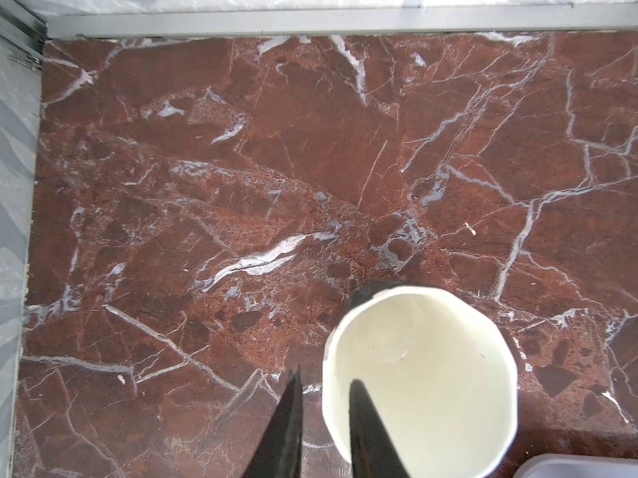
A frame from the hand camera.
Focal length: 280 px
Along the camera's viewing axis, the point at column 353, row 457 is 7.8 centimetres out.
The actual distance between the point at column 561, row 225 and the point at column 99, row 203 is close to 40.0 centimetres.
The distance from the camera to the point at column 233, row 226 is 24.8 centimetres.
